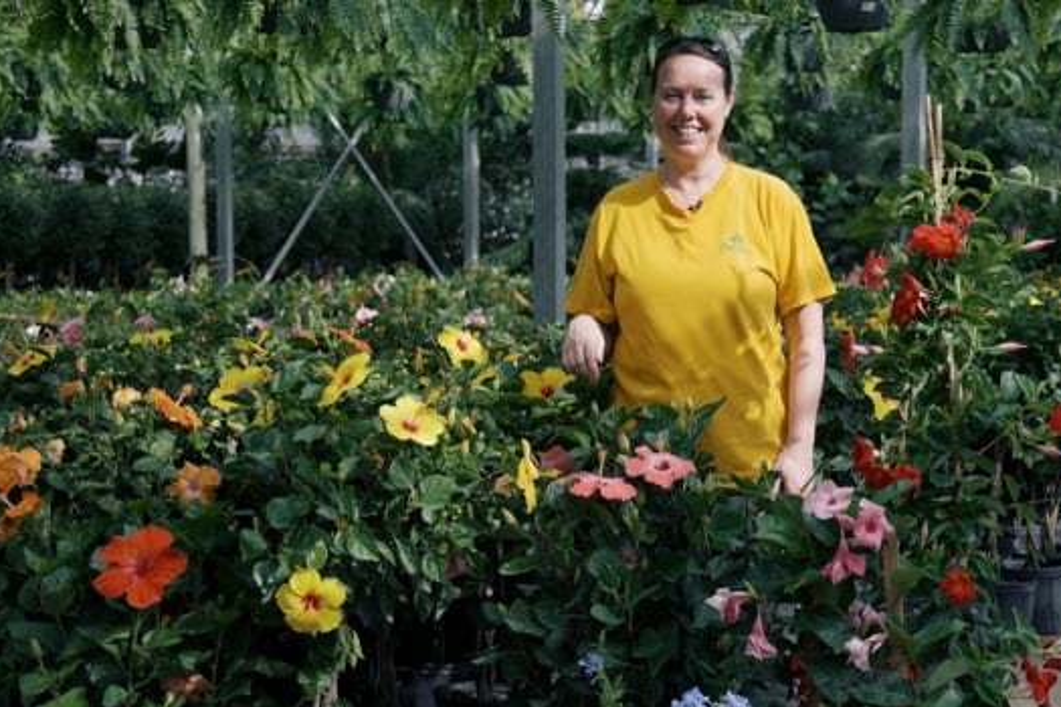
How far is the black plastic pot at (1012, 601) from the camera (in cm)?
523.4
